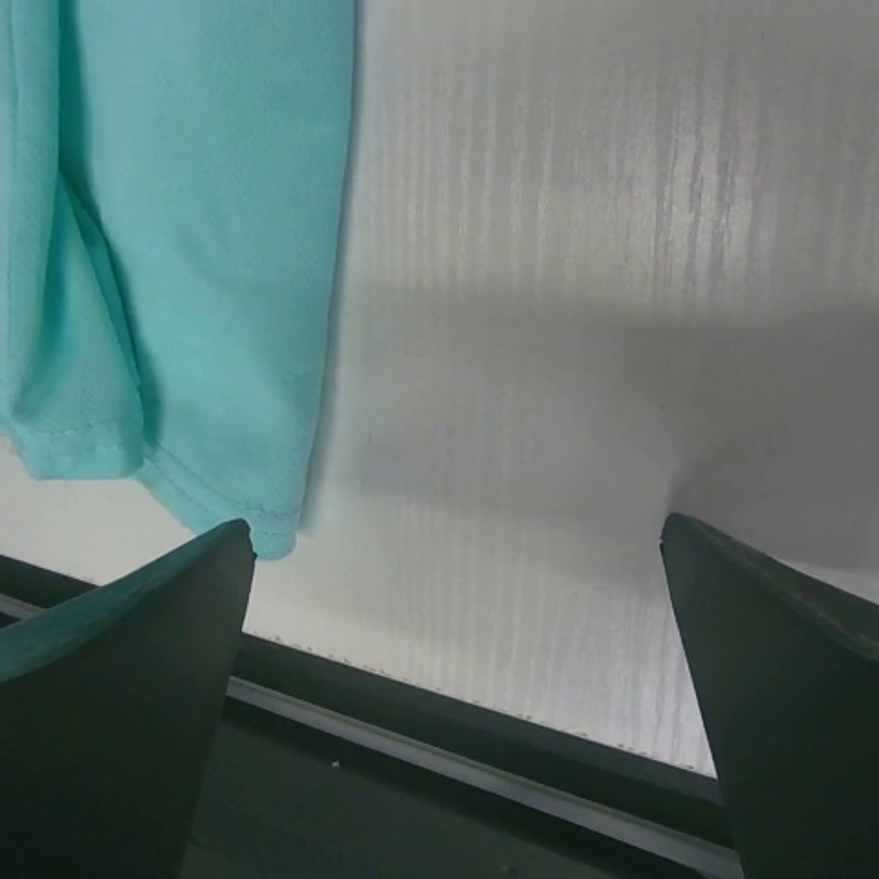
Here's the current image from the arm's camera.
1. What's the remaining forward stroke to the teal cloth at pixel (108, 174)? (Unit: millimetres)
85 mm.
2. Which way is the teal cloth, left or right of the gripper jaws?
Left.
